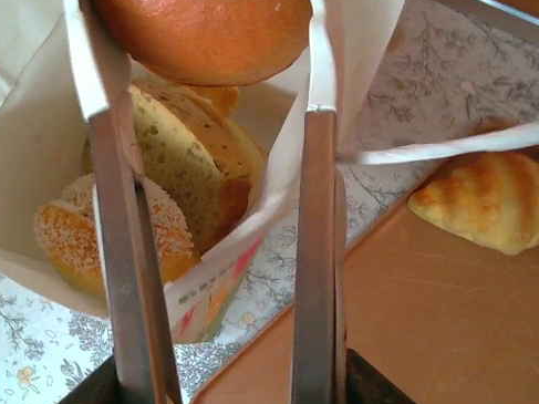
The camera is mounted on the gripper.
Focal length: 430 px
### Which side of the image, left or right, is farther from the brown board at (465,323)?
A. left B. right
A

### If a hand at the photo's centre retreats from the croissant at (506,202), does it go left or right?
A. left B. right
A

